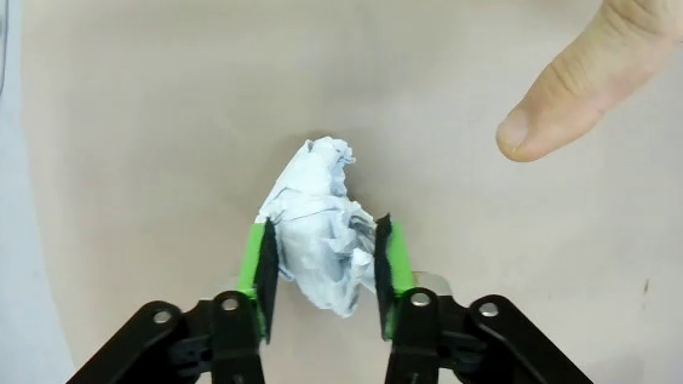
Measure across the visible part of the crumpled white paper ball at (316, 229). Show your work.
Actual size ≈ 6.1 cm
Opposite edges: (294, 157), (344, 316)
Apparent size = √((344 − 294)² + (316 − 157)²) = 167 px
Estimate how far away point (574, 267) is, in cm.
17.8
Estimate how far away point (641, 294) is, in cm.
18.0
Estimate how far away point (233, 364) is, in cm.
8.4
